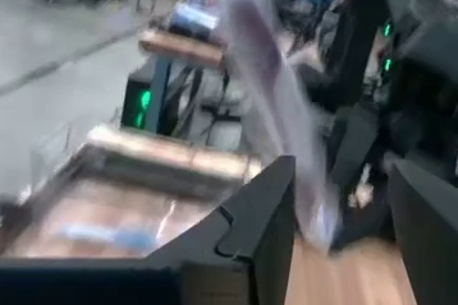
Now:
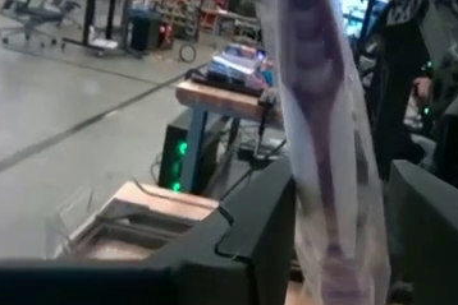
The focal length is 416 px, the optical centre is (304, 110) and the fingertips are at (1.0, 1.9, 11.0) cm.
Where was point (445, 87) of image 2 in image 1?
[402, 39]
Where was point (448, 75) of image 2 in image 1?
[405, 29]
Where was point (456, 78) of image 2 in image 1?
[411, 30]
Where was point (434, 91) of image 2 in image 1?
[393, 43]
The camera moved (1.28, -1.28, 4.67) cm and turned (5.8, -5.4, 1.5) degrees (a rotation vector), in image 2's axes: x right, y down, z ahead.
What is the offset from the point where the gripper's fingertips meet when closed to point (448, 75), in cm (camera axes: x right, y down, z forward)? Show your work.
Same point in image 1: (405, 29)
Lens distortion: small
With the camera's turn undone = (405, 29) rotated by (-5.8, 5.4, -1.5) degrees = (444, 67)
Parallax in y = 67 - 75 = -8 px, too small to triangulate
Depth by eye: about 33.3 cm
Right of the camera = (x - centre x) * depth / focal length = (448 - 304) * 33.3 / 416 = 11.5 cm
Down from the camera = (y - centre y) * depth / focal length = (75 - 110) * 33.3 / 416 = -2.8 cm
Offset = (right, down, depth) - fingertips = (11.5, -2.8, 33.3) - (1.0, 1.9, 11.0) = (10.5, -4.7, 22.3) cm
Between the fingers? no
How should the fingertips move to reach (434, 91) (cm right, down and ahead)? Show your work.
Same point in image 1: (393, 43)
Lens distortion: small
With the camera's turn undone = (393, 43) rotated by (-5.8, 5.4, -1.5) degrees = (432, 82)
Parallax in y = 82 - 91 = -9 px, too small to triangulate
Depth by eye: about 34.3 cm
Right of the camera = (x - centre x) * depth / focal length = (434 - 304) * 34.3 / 416 = 10.7 cm
Down from the camera = (y - centre y) * depth / focal length = (91 - 110) * 34.3 / 416 = -1.6 cm
Offset = (right, down, depth) - fingertips = (10.7, -1.6, 34.3) - (1.0, 1.9, 11.0) = (9.7, -3.5, 23.3) cm
Between the fingers? no
